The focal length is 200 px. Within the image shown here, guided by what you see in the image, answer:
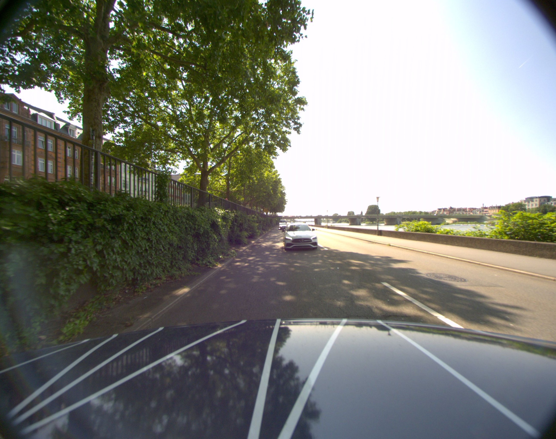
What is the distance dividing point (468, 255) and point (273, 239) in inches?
512

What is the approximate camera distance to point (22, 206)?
2204 mm

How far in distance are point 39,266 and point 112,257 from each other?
5.09 feet

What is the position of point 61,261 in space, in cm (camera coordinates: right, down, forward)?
(-281, 51, 252)

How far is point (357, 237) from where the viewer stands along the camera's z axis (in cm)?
1950

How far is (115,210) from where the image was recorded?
3418 mm

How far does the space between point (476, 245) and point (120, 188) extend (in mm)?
14782

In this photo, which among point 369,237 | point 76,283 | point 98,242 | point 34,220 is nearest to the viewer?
point 34,220

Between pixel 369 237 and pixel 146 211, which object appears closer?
pixel 146 211

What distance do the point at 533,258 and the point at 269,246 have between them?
12.1 m

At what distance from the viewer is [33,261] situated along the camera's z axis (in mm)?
2235

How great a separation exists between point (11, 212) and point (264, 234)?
2224 centimetres

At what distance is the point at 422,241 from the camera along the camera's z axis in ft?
45.0

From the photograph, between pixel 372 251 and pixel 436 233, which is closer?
pixel 372 251

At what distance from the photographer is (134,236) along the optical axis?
4090 mm

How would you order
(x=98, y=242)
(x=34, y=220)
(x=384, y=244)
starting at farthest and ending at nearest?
(x=384, y=244) > (x=98, y=242) > (x=34, y=220)

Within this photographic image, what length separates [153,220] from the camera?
4672 millimetres

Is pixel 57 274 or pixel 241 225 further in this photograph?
pixel 241 225

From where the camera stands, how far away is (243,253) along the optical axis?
10419 mm

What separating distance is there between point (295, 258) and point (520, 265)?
26.4ft

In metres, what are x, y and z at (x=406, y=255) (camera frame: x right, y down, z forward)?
(6.21, 1.65, 9.51)

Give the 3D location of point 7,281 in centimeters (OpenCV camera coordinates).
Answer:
(-287, 64, 206)

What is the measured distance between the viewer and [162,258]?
214 inches
